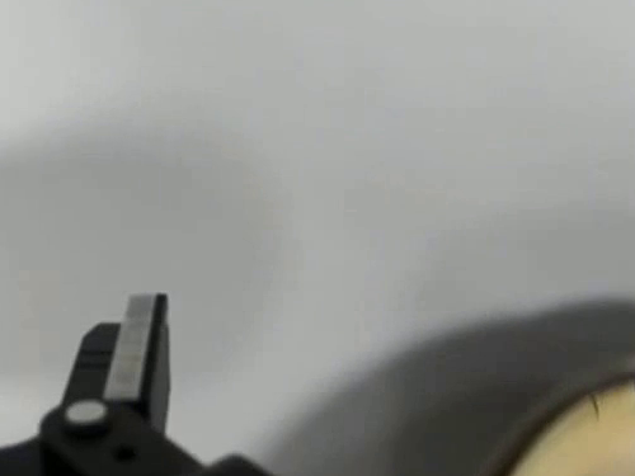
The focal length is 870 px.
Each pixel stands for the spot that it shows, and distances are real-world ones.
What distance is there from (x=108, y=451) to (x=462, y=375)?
0.247 m

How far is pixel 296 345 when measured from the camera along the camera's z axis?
12.06 inches

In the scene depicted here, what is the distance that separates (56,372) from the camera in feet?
0.885

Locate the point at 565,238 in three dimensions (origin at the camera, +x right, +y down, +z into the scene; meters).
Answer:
(0.098, 0.000, 0.358)

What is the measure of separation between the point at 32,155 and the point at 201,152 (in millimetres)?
56

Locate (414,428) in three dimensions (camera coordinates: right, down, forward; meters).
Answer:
(0.035, 0.070, 0.329)

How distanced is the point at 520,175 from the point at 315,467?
0.449 ft

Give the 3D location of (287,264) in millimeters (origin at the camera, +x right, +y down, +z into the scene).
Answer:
(-11, 9, 304)

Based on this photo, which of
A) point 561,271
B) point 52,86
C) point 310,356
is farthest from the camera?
point 561,271

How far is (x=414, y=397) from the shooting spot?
0.328 metres

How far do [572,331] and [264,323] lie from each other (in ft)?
0.438

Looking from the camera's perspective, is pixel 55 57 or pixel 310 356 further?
pixel 310 356

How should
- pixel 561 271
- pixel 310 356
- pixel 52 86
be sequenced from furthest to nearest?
pixel 561 271
pixel 310 356
pixel 52 86

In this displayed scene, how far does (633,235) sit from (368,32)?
0.145m

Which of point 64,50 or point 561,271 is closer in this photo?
point 64,50

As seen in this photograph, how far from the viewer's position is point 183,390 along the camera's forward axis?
11.37 inches

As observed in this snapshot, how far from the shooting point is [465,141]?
13.22 inches

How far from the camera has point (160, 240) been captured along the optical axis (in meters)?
0.284

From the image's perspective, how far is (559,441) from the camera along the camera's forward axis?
33.1 cm

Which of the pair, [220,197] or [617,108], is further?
[617,108]

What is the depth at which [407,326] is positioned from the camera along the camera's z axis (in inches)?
12.85

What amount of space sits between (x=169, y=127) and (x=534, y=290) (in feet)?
0.524

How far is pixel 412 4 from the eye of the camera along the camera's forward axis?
0.324 metres
